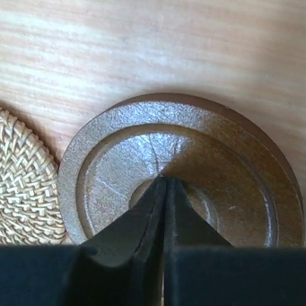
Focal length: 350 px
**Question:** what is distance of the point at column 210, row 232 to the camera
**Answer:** About 8.8 cm

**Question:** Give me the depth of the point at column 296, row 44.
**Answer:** About 11.4 cm

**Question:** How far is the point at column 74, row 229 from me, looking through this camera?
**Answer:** About 17.4 cm

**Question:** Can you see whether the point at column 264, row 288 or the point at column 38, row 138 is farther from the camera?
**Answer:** The point at column 38, row 138

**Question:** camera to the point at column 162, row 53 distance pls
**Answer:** About 13.1 cm

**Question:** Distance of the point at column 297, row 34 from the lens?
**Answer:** About 11.2 cm

